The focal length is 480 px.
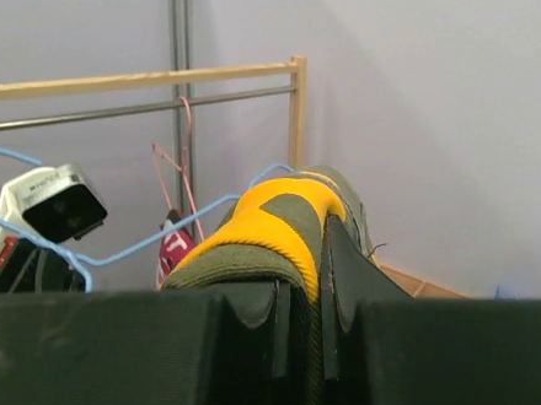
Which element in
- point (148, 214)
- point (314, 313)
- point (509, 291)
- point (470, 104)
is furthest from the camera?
point (148, 214)

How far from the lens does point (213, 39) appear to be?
85.9cm

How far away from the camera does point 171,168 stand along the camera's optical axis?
956 millimetres

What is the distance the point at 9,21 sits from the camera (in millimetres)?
727

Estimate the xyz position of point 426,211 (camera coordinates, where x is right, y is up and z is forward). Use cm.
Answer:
(23.8, -1.4, 72.1)

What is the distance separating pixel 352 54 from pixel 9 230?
545 mm

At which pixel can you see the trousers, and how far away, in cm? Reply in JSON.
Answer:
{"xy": [274, 227], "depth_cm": 10.8}

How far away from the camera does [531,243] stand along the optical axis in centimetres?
64.0

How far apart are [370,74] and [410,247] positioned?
0.28 metres

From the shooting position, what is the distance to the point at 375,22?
0.66 m

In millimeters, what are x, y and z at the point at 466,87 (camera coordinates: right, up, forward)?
(265, 155, 618)

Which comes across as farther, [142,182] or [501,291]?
[142,182]

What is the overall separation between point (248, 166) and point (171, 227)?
0.21 m

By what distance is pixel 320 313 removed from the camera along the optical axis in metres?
0.09

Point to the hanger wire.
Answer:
[133,247]

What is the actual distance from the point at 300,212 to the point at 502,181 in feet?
1.98

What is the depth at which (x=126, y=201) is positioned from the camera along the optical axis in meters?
0.91

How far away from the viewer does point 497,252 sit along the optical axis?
26.54 inches
